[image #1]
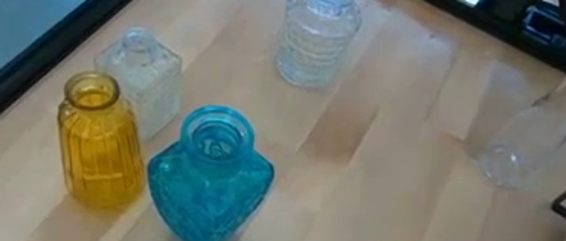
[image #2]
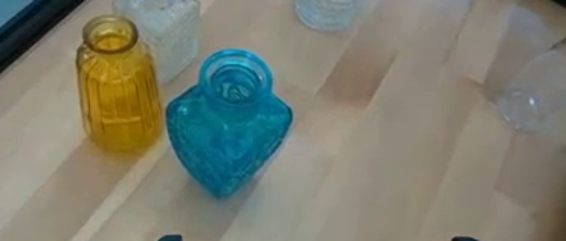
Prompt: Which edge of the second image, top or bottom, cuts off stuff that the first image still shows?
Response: top

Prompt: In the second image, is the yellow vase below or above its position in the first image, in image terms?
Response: above

